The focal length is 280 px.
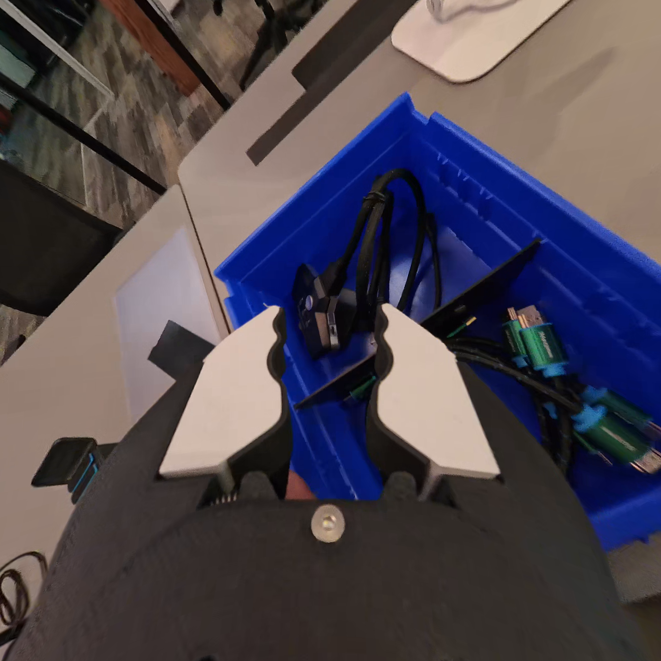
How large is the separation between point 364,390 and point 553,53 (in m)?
0.370

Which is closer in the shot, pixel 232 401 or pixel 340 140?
pixel 232 401

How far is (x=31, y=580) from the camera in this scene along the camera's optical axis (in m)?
0.459

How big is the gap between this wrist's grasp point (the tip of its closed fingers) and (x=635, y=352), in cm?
17.1

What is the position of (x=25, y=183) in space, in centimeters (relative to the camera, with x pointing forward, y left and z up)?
(68.3, 75.1, 36.2)

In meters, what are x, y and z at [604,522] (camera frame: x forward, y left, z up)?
(0.145, -0.143, -0.100)

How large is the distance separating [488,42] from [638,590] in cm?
48.3

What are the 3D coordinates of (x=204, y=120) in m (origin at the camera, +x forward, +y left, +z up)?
(1.936, 0.878, 1.467)

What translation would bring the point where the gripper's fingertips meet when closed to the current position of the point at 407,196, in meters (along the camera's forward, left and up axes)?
(0.134, -0.076, 0.123)

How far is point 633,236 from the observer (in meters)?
0.206

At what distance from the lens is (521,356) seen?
190mm

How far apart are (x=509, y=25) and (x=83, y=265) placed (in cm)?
110.3

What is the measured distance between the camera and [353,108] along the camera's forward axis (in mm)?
369

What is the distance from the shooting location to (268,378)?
0.278ft

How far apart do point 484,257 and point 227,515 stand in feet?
0.867

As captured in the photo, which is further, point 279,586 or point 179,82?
point 179,82

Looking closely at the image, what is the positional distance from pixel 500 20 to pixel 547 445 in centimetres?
42.5

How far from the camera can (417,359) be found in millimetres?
92

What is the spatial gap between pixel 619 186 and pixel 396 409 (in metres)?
0.287

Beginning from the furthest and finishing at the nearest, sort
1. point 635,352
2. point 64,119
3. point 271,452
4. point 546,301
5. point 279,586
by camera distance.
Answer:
point 64,119 > point 546,301 > point 635,352 > point 271,452 > point 279,586

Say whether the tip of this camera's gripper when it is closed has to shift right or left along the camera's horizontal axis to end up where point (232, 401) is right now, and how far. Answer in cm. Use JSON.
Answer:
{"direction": "left", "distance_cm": 2.7}

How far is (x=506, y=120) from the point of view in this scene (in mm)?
272

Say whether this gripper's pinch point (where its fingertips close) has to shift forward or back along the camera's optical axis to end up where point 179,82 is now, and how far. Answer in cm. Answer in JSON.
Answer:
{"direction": "forward", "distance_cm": 188.2}

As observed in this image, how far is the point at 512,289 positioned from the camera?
0.228 metres

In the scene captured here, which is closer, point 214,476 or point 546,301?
point 214,476

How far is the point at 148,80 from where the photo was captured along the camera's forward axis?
2568mm

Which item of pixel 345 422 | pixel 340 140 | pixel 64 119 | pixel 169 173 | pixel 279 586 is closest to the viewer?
pixel 279 586
